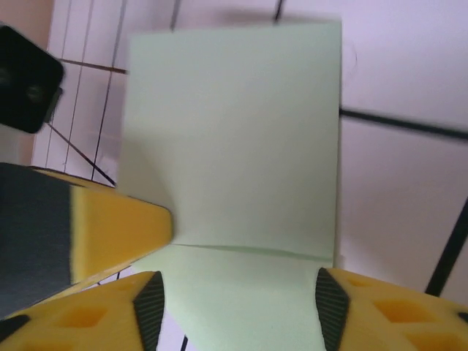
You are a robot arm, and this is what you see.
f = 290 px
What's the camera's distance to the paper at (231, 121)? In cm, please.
About 12.7 centimetres

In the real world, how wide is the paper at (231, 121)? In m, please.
About 0.098 metres

